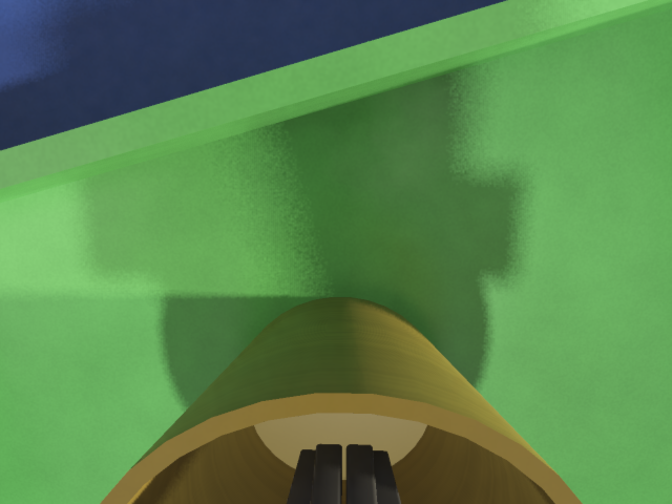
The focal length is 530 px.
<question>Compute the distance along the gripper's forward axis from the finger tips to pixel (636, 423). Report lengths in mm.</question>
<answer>59mm.</answer>
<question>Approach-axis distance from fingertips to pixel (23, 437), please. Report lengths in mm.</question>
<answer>56mm.</answer>
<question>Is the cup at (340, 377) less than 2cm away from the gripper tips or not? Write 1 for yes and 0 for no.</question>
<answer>0</answer>
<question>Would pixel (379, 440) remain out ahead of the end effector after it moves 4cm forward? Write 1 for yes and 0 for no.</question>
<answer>1</answer>
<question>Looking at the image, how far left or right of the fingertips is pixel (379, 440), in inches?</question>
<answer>0.4in to the right.</answer>
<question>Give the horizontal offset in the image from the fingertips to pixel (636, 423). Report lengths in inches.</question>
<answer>3.5in to the right.</answer>
